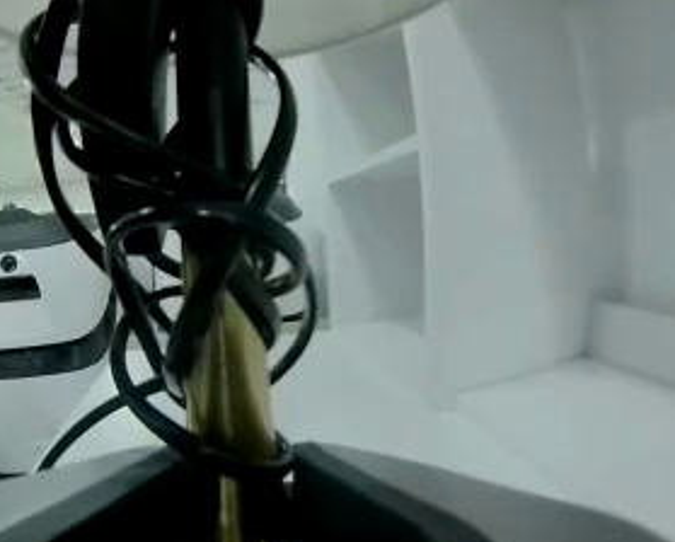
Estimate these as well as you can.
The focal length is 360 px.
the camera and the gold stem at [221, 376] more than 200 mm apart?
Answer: no
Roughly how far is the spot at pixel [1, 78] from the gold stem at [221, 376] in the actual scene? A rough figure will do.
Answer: 3861 mm
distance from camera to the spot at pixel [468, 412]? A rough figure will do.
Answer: 344 mm
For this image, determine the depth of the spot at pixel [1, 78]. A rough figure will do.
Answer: 2068 mm
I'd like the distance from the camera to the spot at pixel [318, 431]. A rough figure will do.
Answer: 326 mm
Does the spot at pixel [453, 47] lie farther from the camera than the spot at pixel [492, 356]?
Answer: no
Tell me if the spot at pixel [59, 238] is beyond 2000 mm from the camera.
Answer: no
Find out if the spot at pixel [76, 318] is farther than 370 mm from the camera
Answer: yes
